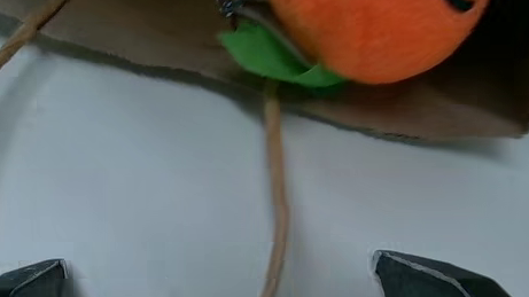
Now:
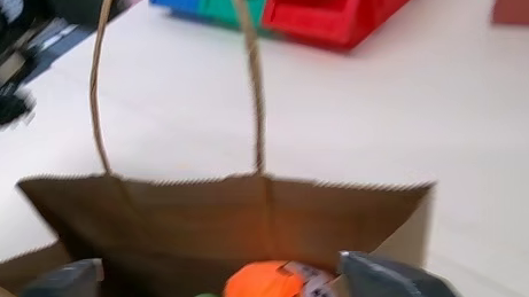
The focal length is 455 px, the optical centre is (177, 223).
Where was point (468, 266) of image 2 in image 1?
out of view
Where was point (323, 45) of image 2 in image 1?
out of view
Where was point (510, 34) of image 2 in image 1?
out of view
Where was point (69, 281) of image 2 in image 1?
on the gripper
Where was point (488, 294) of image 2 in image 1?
out of view
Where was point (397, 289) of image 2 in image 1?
on the gripper
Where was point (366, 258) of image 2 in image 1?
on the gripper
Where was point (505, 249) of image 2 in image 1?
out of view
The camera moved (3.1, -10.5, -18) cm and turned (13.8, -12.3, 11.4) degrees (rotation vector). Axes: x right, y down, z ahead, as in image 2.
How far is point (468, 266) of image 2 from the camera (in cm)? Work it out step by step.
In image 1: out of view, so can't triangulate
Estimated depth ≈ 28.7 cm
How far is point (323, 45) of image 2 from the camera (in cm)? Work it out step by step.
In image 1: out of view, so can't triangulate
Estimated depth ≈ 51.8 cm
